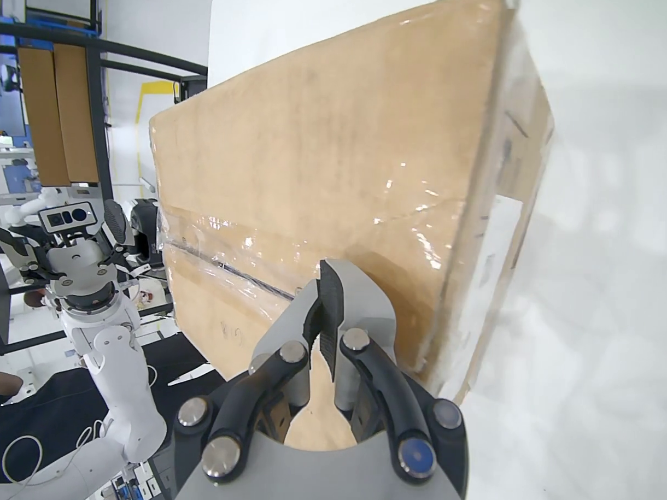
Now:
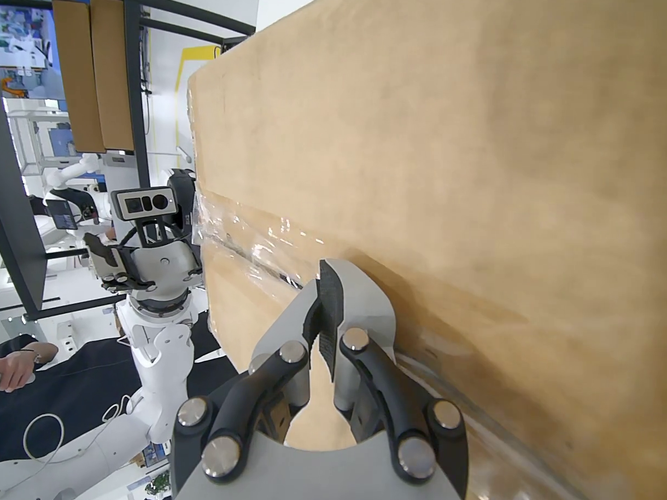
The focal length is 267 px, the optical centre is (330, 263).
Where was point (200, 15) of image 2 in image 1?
[159, 56]
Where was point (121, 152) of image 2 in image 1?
[85, 185]
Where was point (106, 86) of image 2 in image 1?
[70, 123]
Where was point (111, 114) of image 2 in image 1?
[75, 149]
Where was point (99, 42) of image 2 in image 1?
[62, 84]
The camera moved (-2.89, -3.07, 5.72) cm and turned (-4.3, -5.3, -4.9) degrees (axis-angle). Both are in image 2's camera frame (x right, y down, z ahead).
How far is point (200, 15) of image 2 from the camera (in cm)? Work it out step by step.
Match in image 1: (159, 56)
Lens distortion: too large to triangulate
Depth ≈ 56.2 cm
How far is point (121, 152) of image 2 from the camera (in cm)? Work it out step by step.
Match in image 1: (85, 185)
Lens distortion: too large to triangulate
Depth ≈ 62.3 cm
